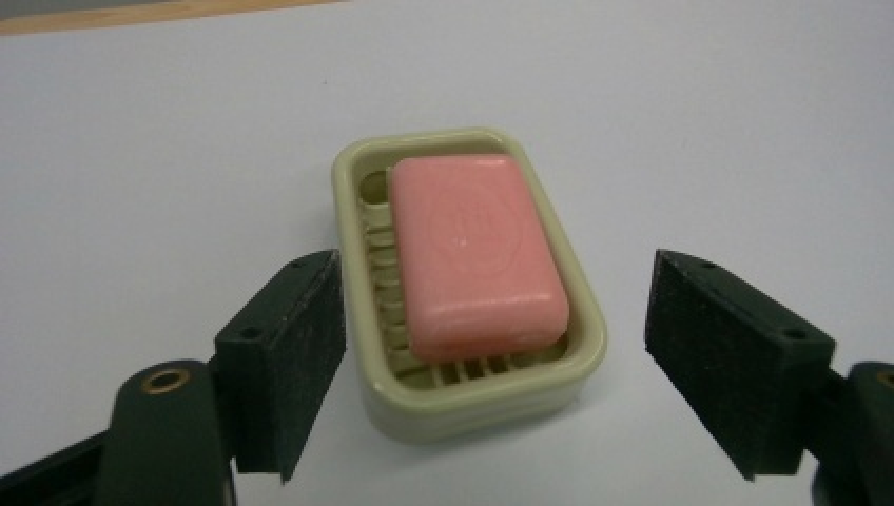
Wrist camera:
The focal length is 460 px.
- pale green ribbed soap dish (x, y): (361, 178)
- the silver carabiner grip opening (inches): Not found.
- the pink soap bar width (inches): 2.0
